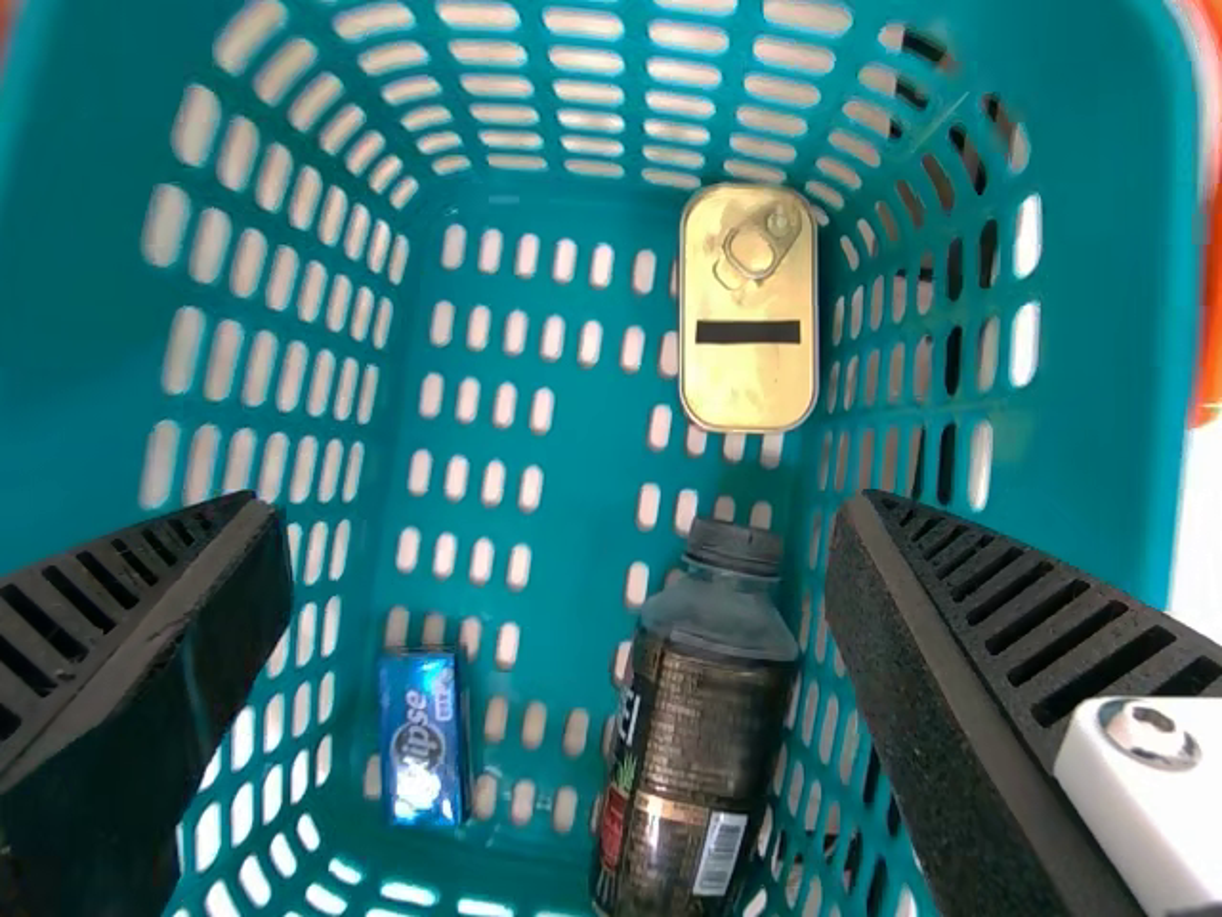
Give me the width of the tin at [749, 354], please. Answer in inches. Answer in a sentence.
A gripper closing on the tin at [749, 354] needs an opening of about 2.2 in.

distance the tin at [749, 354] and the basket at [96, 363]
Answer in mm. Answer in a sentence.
From the tin at [749, 354] to the basket at [96, 363] it is 221 mm.

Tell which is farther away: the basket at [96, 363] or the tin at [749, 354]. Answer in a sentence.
Ranking the basket at [96, 363] and the tin at [749, 354] by depth, the farther comes out as the tin.

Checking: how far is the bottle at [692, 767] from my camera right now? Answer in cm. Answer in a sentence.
Relative to the camera, the bottle at [692, 767] sits at a depth of 28.1 cm.

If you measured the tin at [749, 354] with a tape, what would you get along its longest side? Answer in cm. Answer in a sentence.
At its longest, the tin at [749, 354] measures roughly 10.1 cm.

